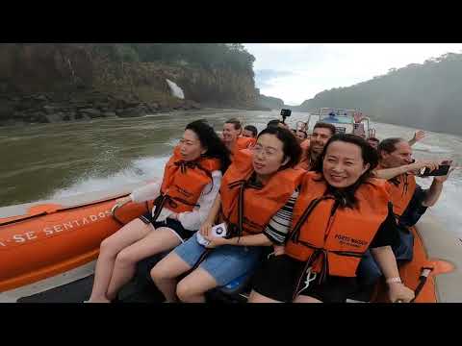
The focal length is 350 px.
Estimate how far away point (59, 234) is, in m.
2.328
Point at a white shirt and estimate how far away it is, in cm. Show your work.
Location: (184, 216)
Opposite edges: (132, 200), (213, 202)
Apparent size = sqrt((213 - 132)**2 + (202 - 200)**2) = 81 px
Actual size ~ 49.8 cm
Depth = focal length * actual size / apparent size = 350 * 49.8 / 81 = 215.2 cm
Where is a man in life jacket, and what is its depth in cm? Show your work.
Location: (403, 197)
Opposite edges: (372, 284), (407, 141)
Apparent size = sqrt((407 - 372)**2 + (284 - 141)**2) = 147 px
Actual size ~ 96.2 cm
Depth = focal length * actual size / apparent size = 350 * 96.2 / 147 = 229.0 cm
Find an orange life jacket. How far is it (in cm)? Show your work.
Location: (335, 226)
Opposite edges: (294, 258), (387, 185)
Apparent size = sqrt((387 - 294)**2 + (258 - 185)**2) = 118 px
Actual size ~ 55.7 cm
Depth = focal length * actual size / apparent size = 350 * 55.7 / 118 = 165.2 cm
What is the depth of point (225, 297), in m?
1.806
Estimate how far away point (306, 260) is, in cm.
169.9
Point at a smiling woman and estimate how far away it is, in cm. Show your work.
Location: (334, 232)
Opposite edges: (301, 301), (371, 147)
Apparent size = sqrt((371 - 301)**2 + (301 - 147)**2) = 169 px
Actual size ~ 80.0 cm
Depth = focal length * actual size / apparent size = 350 * 80.0 / 169 = 165.7 cm
